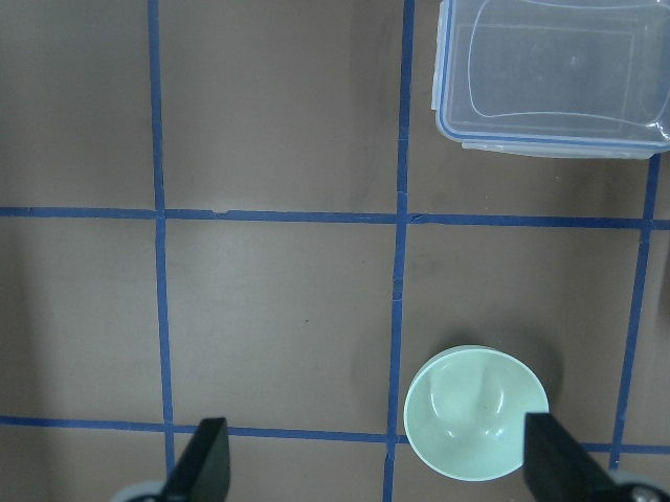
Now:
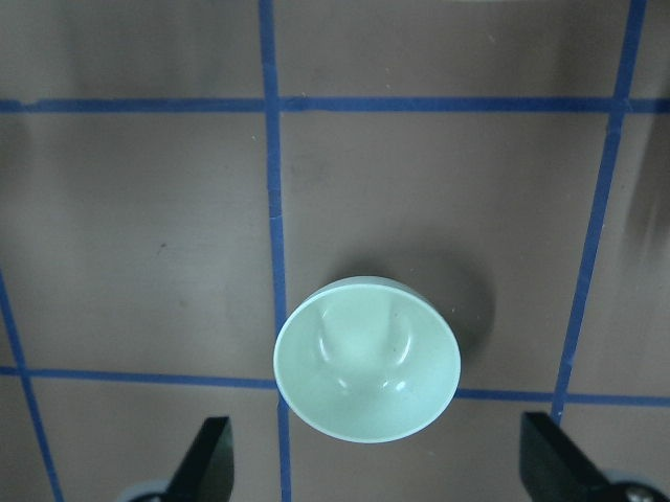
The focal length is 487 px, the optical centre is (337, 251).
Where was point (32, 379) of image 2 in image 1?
[175, 434]
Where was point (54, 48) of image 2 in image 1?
[247, 177]
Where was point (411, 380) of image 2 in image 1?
[506, 428]
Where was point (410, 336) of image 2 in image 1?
[503, 392]
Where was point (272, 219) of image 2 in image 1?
[394, 301]
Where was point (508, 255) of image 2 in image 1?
[572, 331]
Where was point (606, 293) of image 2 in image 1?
[647, 360]
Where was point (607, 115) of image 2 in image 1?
[639, 231]
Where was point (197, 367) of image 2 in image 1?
[320, 423]
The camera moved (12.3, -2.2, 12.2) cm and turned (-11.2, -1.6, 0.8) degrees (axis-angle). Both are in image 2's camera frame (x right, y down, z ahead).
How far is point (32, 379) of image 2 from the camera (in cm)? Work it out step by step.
In image 1: (175, 434)
Lens distortion: small
Corrected for the turn = (175, 434) rotated by (11.2, 1.6, -0.8) degrees = (200, 332)
Disparity in x = 200 - 32 = 168 px
Pixels from centre = 200 - 337 = -137 px
Depth = (focal length * move right - pixels from centre * move ahead) / disparity = (487 * 12.3 - (-137) * 12.2) / 168 = (5990.1 - (-1671.4)) / 168 = 7661.5 / 168 = 45.6 cm
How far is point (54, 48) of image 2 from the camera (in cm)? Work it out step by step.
In image 1: (247, 177)
Lens distortion: small
Corrected for the turn = (247, 177) rotated by (11.2, 1.6, -0.8) degrees = (255, 77)
Disparity in x = 255 - 54 = 201 px
Pixels from centre = 255 - 337 = -82 px
Depth = (focal length * move right - pixels from centre * move ahead) / disparity = (487 * 12.3 - (-82) * 12.2) / 201 = (5990.1 - (-1000.4)) / 201 = 6990.5 / 201 = 34.8 cm
